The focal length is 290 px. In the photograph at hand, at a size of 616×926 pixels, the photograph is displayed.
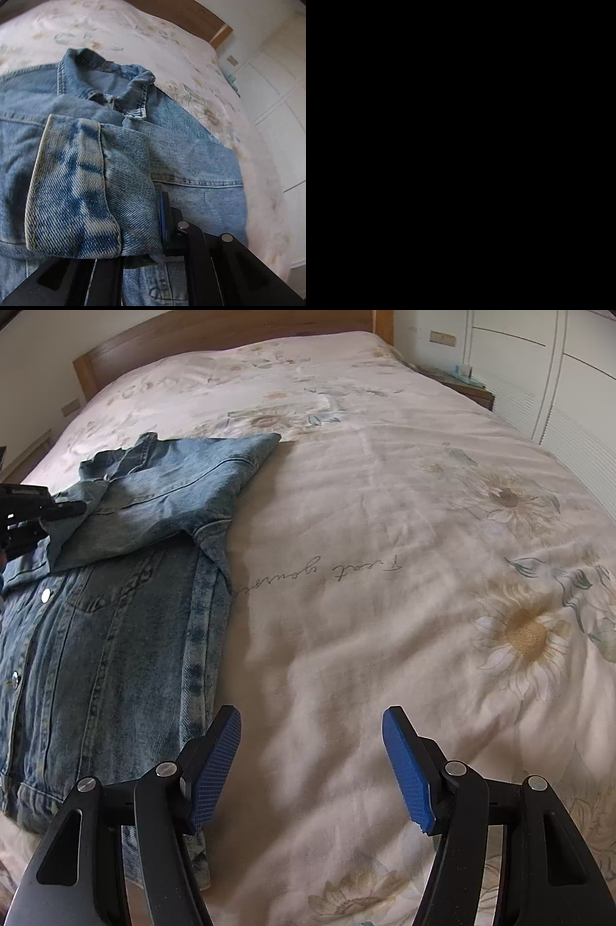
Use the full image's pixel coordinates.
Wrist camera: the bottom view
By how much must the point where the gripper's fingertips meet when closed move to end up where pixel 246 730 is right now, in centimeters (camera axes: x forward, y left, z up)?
(2.4, 3.9, -1.8)

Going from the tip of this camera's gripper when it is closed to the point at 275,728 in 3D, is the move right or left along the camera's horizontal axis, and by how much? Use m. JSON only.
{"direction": "left", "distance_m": 0.022}

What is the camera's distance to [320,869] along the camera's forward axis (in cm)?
10.7

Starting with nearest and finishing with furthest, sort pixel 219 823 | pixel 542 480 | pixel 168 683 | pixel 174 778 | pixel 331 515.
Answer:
pixel 174 778 < pixel 219 823 < pixel 168 683 < pixel 331 515 < pixel 542 480

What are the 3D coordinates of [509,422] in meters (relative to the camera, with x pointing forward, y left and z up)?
(0.393, -0.409, 0.413)

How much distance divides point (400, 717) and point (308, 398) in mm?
594

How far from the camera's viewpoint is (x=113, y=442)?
0.51 metres

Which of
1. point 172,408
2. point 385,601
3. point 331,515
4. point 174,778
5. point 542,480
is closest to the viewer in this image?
point 174,778

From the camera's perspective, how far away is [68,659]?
6.95 inches

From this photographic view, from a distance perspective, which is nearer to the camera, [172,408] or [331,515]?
[331,515]

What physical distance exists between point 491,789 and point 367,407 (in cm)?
53.9

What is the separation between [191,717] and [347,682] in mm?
88

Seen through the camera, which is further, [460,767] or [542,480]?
[542,480]

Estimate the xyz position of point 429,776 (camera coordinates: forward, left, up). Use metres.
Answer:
(0.069, -0.034, -0.044)

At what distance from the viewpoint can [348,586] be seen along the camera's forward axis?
19.4 centimetres

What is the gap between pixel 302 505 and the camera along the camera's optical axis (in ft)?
0.81

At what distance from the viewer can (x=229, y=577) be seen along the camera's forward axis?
20.6cm

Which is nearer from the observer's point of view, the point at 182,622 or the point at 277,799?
the point at 277,799

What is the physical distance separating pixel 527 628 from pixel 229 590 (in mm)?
214

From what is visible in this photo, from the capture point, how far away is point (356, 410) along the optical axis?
15.51 inches

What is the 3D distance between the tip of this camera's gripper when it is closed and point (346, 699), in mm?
33

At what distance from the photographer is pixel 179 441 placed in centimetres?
37.4

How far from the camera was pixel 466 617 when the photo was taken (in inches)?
6.78

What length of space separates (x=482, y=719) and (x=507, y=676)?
0.03m

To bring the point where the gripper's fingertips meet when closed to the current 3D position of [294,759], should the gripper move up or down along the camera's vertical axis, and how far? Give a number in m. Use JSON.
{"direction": "down", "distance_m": 0.031}

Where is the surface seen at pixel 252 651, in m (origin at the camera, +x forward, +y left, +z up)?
(0.175, 0.034, -0.021)

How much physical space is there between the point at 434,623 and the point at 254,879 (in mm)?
184
